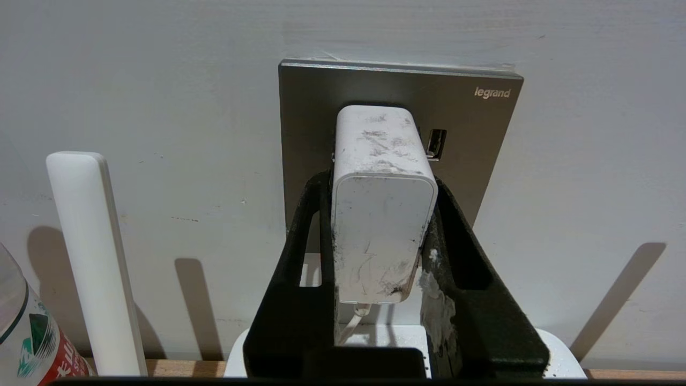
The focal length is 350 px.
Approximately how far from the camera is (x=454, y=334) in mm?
76

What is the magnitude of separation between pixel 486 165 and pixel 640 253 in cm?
12.6

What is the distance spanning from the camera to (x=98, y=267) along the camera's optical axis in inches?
4.16

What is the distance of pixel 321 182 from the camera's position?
122 mm

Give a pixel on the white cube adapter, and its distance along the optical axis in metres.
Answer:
[382,214], 0.103 metres

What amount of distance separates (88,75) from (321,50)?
93 mm

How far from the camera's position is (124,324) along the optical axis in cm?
11.5

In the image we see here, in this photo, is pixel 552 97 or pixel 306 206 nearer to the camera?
pixel 306 206

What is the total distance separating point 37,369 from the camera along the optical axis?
0.407 feet

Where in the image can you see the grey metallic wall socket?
(471, 134)

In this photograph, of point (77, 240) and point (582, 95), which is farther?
point (582, 95)

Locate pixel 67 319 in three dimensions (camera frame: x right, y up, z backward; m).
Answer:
(-0.168, -0.074, -0.208)

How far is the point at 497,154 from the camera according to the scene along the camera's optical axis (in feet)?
0.486

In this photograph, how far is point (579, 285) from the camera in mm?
211

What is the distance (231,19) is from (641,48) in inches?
6.37

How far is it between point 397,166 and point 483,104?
60 mm

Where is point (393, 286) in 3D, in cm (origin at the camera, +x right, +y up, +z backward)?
(1.7, -3.1, -12.0)

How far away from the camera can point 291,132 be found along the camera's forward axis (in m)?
0.141
